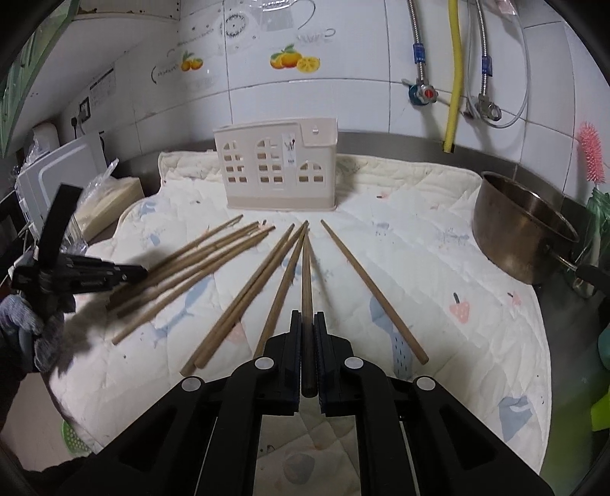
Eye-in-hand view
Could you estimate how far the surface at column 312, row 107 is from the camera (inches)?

15.5

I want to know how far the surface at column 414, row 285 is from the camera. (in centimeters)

22.6

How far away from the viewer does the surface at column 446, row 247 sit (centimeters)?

27.5

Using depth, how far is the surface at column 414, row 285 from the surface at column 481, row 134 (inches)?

15.5

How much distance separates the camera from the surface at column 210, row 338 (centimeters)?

18.2

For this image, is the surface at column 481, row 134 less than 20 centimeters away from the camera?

no

